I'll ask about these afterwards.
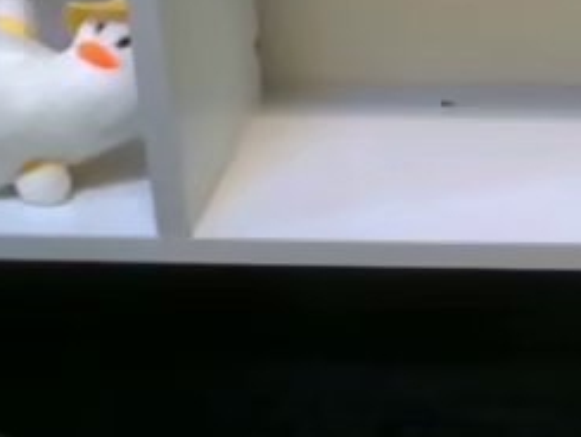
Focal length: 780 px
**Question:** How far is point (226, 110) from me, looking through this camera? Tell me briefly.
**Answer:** Approximately 14.8 inches.

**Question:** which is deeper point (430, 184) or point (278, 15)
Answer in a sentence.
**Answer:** Point (278, 15) is farther.

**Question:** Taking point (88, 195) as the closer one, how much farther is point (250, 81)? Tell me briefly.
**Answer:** Roughly 3.2 inches.

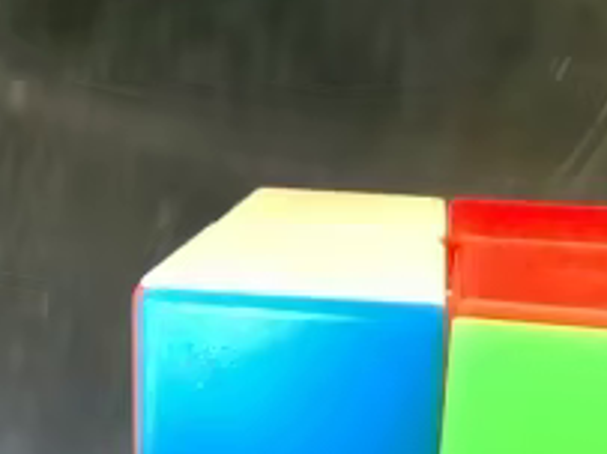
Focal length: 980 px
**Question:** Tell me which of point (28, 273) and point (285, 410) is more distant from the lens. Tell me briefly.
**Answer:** point (28, 273)

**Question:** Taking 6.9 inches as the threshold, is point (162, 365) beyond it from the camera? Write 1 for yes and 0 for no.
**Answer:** 0

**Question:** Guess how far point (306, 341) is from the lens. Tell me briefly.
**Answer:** Approximately 3.0 inches.

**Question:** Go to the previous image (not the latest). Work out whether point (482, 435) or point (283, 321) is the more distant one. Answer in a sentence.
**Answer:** My answer is point (283, 321).

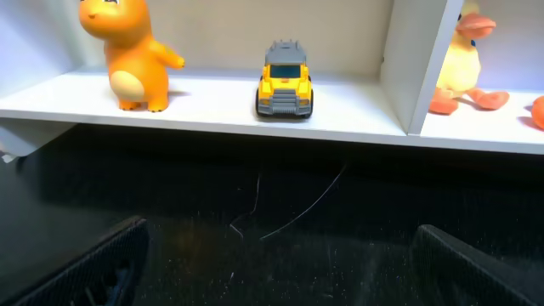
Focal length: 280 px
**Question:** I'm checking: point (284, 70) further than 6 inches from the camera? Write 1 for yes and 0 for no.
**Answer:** 1

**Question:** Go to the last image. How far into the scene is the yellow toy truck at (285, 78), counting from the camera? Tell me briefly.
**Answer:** About 11.3 inches from the camera.

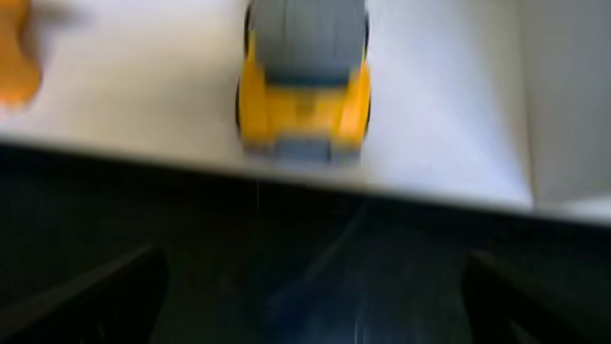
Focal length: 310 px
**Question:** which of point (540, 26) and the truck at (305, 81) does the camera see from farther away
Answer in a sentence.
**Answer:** Point (540, 26) is deeper.

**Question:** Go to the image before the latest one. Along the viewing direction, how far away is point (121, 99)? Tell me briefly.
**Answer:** 12.6 inches, roughly.

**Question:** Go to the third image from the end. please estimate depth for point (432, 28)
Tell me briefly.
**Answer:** Close to 9.3 inches.

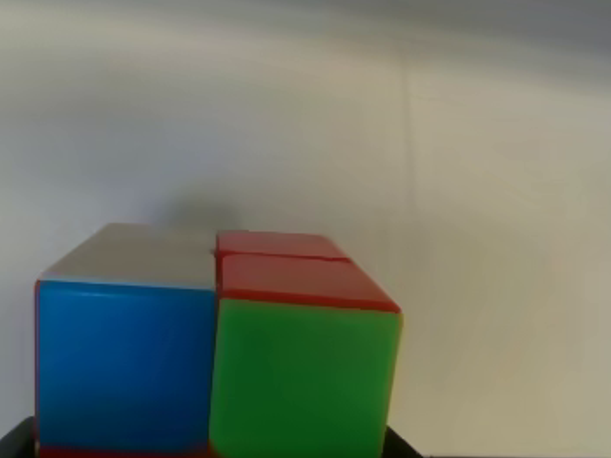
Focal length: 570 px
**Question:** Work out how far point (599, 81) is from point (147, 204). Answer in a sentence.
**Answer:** It's about 7.8 inches.

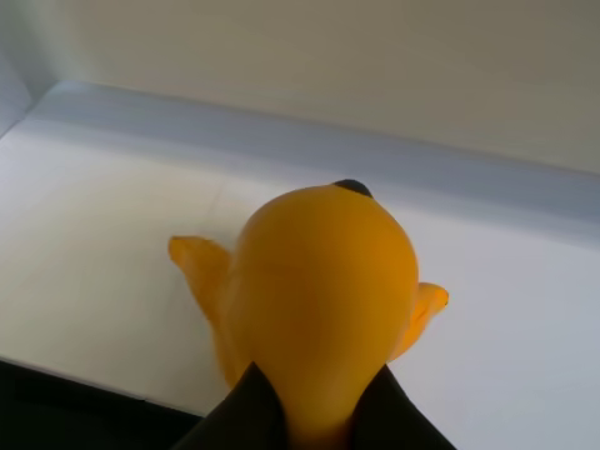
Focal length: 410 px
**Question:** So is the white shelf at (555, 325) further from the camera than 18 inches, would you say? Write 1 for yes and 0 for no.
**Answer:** 0

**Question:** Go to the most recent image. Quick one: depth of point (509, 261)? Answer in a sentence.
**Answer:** It's 8.7 inches away.

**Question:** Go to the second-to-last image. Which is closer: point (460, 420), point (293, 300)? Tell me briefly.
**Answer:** point (293, 300)

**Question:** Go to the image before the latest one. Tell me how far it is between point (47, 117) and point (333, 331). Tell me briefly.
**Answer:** 5.4 inches

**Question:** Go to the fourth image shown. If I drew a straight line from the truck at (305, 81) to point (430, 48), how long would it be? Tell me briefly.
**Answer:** roughly 4.3 inches

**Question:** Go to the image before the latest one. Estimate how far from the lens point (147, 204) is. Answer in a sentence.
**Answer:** I'd say 6.8 inches.

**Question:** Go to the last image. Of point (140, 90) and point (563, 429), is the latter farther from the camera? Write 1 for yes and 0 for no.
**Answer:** 0

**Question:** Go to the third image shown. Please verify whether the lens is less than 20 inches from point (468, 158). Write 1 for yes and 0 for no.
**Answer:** 1

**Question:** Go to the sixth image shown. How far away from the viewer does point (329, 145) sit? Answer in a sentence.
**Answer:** That's 10.8 inches.

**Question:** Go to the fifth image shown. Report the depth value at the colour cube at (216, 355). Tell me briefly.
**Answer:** 2.9 inches, roughly.

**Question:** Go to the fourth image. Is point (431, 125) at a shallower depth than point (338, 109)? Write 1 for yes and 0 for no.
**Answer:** 0

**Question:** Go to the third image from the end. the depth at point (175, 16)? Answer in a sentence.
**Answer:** Its depth is about 7.3 inches.

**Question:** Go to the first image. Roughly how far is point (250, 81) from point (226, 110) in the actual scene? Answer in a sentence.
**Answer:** It comes to 2.2 inches.

